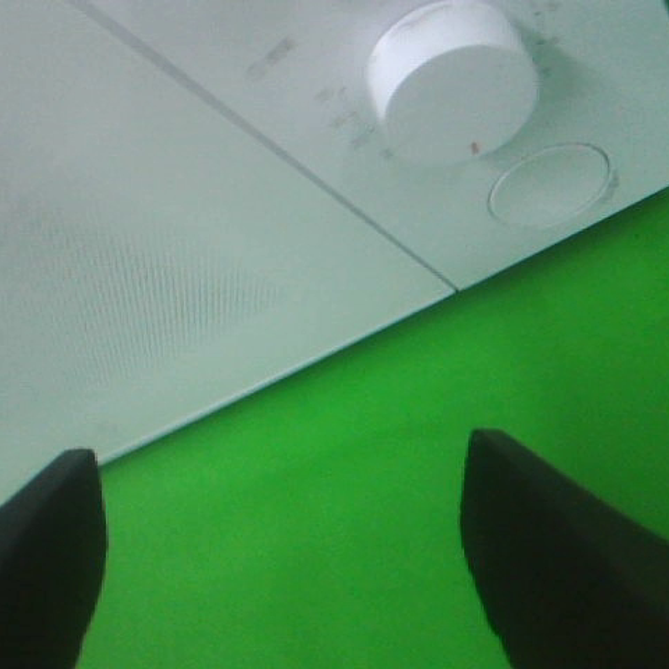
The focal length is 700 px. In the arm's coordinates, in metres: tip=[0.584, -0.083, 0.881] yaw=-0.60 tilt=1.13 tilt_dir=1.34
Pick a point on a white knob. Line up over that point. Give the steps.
White knob: at (452, 63)
Spot straight below the gripper: (534, 630)
Gap right in the image ≈ 0.048 m, after correcting for the viewing angle (in raw pixels, the point is left of the landing spot)
Gap up in the image ≈ 0.085 m
Image right, in the arm's axes = (cos(yaw), sin(yaw)) = (cos(-0.60), sin(-0.60)) = (0.825, -0.565)
Image up, in the arm's axes = (-sin(yaw), cos(yaw)) = (0.565, 0.825)
Move = gap right × image right + gap up × image up = 0.048 × (0.825, -0.565) + 0.085 × (0.565, 0.825) = (0.088, 0.043) m
Goal = tip + move = (0.584, -0.083) + (0.088, 0.043) = (0.672, -0.040) m
Length of the move = √(0.088² + 0.043²) = 0.098 m
Lined up already (within 0.02 m)? 0.098 ≥ 0.02, so no
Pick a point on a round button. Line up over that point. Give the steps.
Round button: at (551, 184)
Spot straight below the gripper: (534, 630)
Gap right in the image ≈ 0.052 m
Gap up in the image ≈ 0.100 m
Image right, in the arm's axes = (cos(yaw), sin(yaw)) = (cos(-0.60), sin(-0.60)) = (0.825, -0.565)
Image up, in the arm's axes = (-sin(yaw), cos(yaw)) = (0.565, 0.825)
Move = gap right × image right + gap up × image up = 0.052 × (0.825, -0.565) + 0.100 × (0.565, 0.825) = (0.099, 0.053) m
Goal = tip + move = (0.584, -0.083) + (0.099, 0.053) = (0.683, -0.030) m
Length of the move = √(0.099² + 0.053²) = 0.112 m
Lined up already (within 0.02 m)? 0.112 ≥ 0.02, so no
